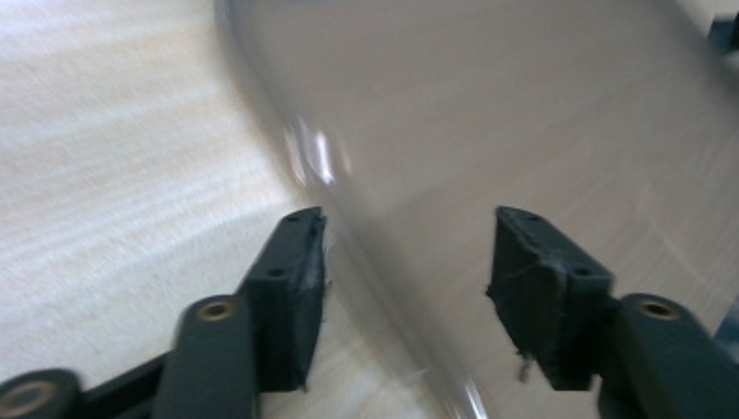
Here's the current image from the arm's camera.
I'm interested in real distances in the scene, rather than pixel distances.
As the crow flies, pixel 186,228 to pixel 514,325 is 8.2cm.
Looking at pixel 569,29 and pixel 514,325, the camera sits closer to pixel 514,325.
Looking through the camera, pixel 44,162 is about 9.7cm away.
From the lens, pixel 184,121 is about 11.4cm away.
